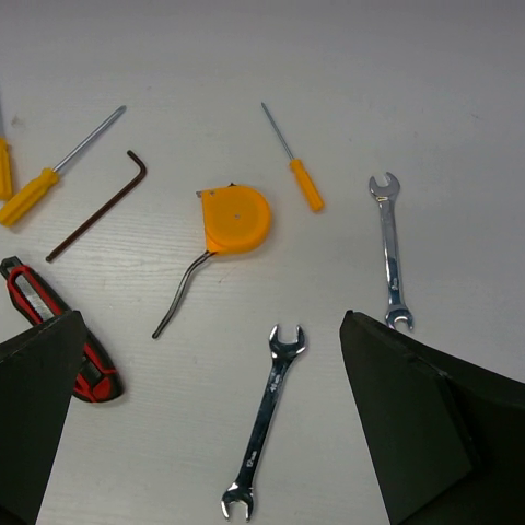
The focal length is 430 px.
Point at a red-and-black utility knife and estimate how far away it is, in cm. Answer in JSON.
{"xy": [97, 383], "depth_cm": 33.5}
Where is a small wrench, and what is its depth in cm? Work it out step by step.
Location: (284, 352)
Opposite edges: (240, 500), (287, 343)
Apparent size = sqrt((287 - 240)^2 + (500 - 343)^2) = 164 px
Actual size ≈ 11.9 cm
Distance from the camera = focal length * actual size / apparent size = 430 * 11.9 / 164 = 31.2 cm
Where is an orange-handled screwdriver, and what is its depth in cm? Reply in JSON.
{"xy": [0, 166], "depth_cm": 40.8}
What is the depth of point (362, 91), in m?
0.392
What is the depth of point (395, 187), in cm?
36.1
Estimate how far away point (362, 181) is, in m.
0.368
